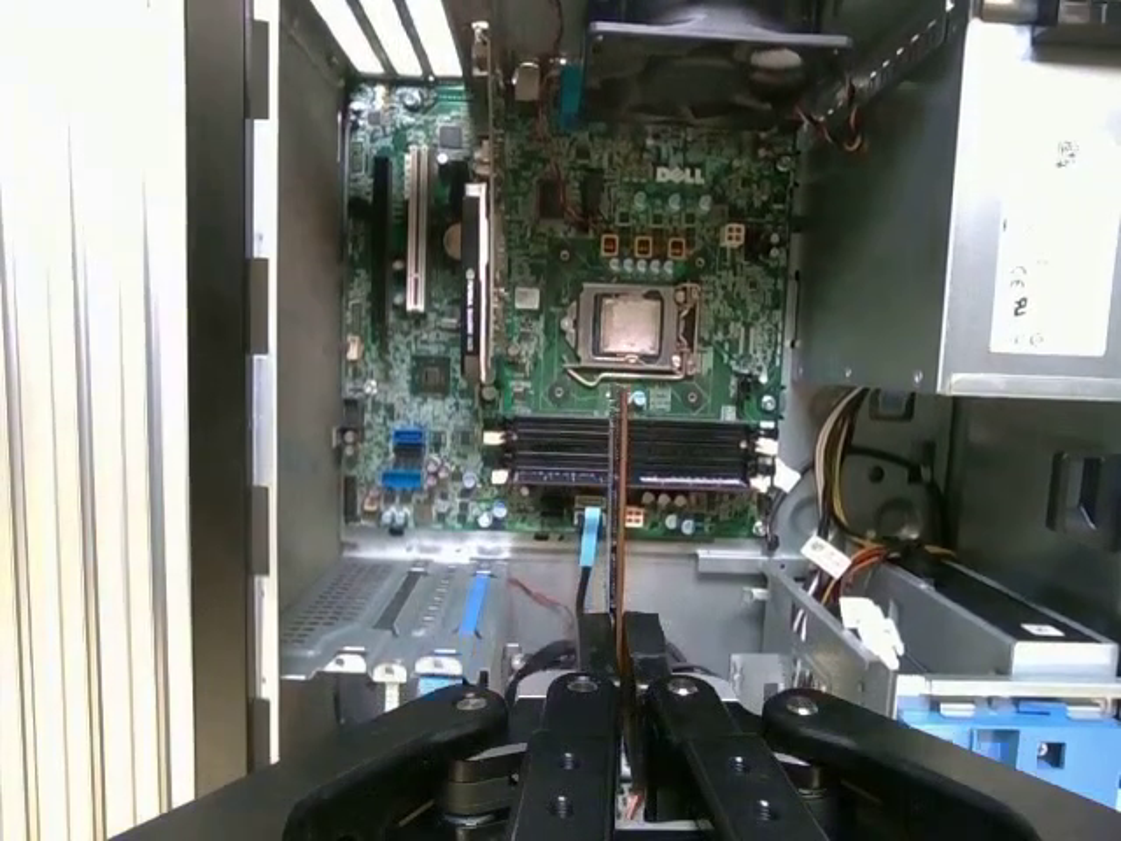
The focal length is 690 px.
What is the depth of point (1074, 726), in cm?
25.1
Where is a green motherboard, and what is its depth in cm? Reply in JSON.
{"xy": [643, 235], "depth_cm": 38.0}
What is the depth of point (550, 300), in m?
0.383
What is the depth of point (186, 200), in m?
0.224
